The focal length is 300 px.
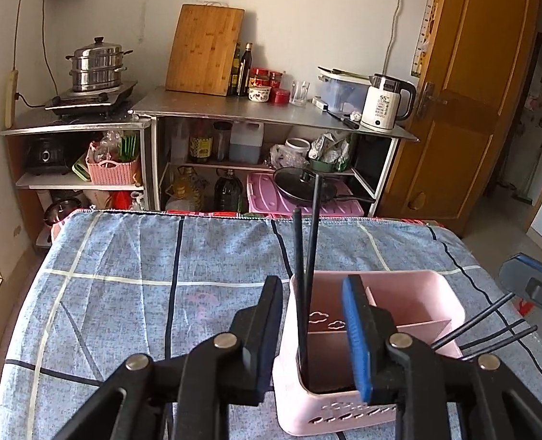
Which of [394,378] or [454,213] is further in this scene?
[454,213]

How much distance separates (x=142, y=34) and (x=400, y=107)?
126.1 centimetres

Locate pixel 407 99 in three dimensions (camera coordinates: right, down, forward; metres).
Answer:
(0.568, -0.514, 1.087)

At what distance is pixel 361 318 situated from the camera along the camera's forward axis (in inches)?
3.67

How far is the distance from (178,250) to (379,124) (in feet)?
3.303

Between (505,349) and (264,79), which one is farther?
(264,79)

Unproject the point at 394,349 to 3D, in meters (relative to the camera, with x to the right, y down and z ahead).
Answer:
(0.035, 0.039, 0.076)

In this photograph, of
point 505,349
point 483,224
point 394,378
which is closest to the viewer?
point 394,378

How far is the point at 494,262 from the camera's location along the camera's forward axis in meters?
1.656

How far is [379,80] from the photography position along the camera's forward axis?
105.1 cm

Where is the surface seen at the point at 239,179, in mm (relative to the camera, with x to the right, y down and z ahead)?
(-168, -209, 1546)

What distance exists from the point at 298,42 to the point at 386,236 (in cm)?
118.5

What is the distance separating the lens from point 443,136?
51.04 inches

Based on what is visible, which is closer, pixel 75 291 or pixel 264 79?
pixel 75 291

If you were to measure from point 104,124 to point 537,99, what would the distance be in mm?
4002

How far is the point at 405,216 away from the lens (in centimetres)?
157.4

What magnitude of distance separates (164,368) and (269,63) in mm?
1484

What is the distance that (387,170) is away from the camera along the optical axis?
1244 millimetres

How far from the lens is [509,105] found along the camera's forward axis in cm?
122.6

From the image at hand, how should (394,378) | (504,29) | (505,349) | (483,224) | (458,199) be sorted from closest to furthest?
(394,378) → (505,349) → (504,29) → (458,199) → (483,224)

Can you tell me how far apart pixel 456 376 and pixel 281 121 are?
42.25 inches

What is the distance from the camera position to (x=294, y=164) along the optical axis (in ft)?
4.727

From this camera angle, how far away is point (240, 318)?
0.097m
